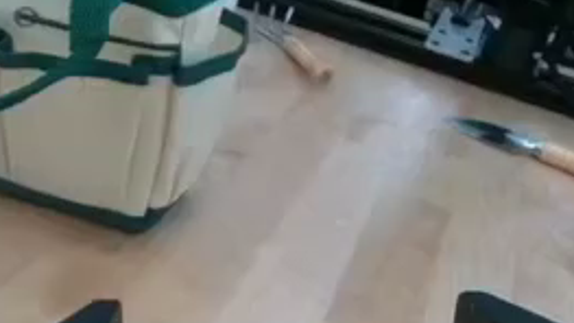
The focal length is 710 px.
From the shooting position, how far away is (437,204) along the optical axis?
0.498 meters

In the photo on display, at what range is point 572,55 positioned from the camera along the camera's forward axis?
0.765m

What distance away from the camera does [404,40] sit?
0.753 meters

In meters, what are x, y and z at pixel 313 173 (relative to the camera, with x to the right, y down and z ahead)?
(0.017, 0.009, 0.491)

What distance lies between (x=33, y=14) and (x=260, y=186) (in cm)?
20.1

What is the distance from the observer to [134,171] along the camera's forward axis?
348 millimetres

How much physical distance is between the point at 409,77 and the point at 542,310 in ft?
1.132

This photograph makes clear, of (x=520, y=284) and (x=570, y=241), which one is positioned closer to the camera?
(x=520, y=284)

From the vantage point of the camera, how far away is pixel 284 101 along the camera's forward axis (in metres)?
0.587

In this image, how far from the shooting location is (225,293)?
1.168ft

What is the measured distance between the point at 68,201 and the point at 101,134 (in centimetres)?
5.3

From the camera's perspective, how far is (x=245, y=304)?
0.352m

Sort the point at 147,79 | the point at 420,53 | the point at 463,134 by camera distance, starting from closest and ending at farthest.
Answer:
the point at 147,79, the point at 463,134, the point at 420,53

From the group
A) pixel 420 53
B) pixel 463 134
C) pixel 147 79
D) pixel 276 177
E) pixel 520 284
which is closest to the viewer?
pixel 147 79

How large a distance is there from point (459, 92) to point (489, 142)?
0.107 meters

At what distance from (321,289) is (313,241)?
0.145 feet

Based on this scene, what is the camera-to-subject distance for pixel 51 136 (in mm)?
339

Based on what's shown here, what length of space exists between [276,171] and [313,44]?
0.926ft

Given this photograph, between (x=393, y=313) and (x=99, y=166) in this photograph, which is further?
(x=393, y=313)

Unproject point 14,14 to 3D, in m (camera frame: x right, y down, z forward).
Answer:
(-0.119, -0.064, 0.301)

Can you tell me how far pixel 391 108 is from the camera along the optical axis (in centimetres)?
63.3

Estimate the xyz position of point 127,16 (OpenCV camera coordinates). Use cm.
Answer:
(-6.8, -6.2, 30.0)

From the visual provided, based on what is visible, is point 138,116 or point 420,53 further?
point 420,53
